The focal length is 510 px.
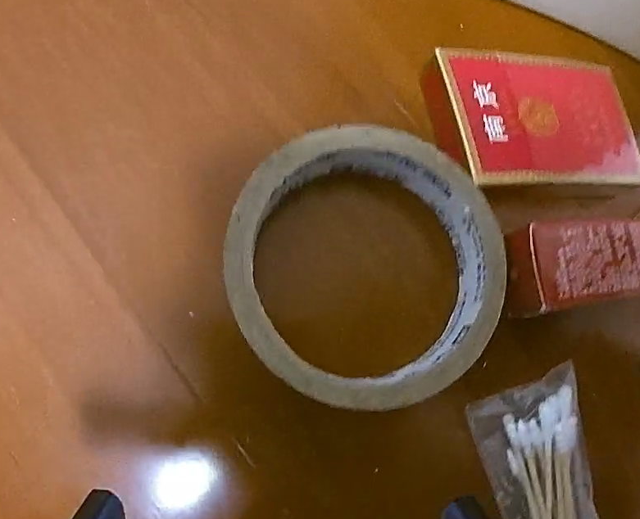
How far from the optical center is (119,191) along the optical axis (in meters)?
0.167

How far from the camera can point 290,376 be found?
14.8cm

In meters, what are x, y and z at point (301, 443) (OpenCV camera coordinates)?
(-0.006, 0.062, 0.161)

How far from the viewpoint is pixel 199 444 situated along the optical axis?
0.156 meters

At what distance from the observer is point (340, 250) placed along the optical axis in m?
0.174

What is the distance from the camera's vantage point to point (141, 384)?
0.157 metres

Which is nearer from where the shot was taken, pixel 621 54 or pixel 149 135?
pixel 149 135

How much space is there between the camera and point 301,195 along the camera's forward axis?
176 mm

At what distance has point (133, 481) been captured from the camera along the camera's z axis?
151 millimetres

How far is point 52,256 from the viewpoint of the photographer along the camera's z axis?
0.526 feet

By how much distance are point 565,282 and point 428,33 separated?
11.5 centimetres

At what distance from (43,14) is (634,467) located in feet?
1.060

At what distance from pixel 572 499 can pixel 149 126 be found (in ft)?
0.710

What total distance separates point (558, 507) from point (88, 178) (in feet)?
0.713

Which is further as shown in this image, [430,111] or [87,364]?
[430,111]

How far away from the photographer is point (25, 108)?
0.169m

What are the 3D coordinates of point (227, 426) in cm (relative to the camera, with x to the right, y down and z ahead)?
(-3.1, 5.5, 15.9)

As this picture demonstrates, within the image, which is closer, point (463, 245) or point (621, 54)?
point (463, 245)

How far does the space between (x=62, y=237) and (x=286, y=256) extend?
8.0 cm

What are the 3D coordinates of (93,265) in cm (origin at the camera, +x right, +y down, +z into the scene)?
(-7.7, 0.0, 16.2)

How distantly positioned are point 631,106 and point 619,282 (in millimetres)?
109
